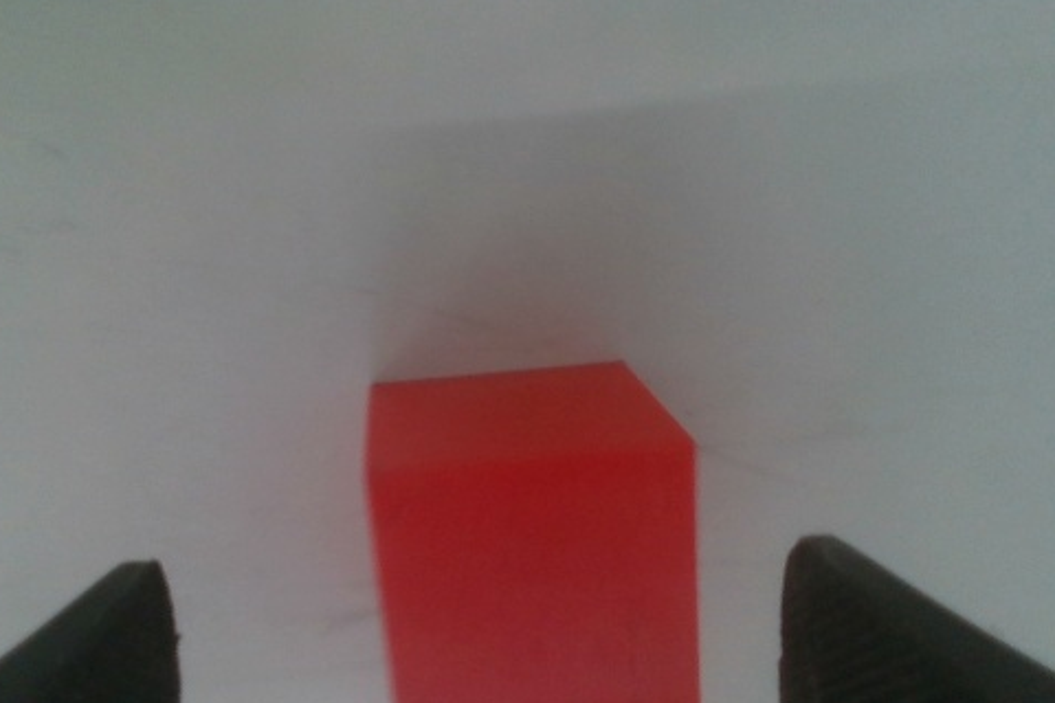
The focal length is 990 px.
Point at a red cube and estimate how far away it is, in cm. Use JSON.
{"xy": [530, 462], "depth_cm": 14.3}
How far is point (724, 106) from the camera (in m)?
0.18
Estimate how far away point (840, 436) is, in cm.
19.6
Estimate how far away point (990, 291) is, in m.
0.19
